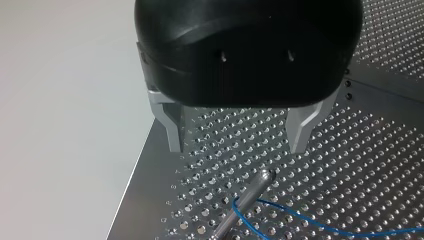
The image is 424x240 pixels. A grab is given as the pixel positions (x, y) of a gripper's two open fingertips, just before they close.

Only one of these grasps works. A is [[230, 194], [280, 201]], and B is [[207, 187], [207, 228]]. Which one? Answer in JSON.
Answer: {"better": "A", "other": "misses"}

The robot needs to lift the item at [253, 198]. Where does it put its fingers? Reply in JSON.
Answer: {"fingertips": [[233, 191], [276, 198]]}

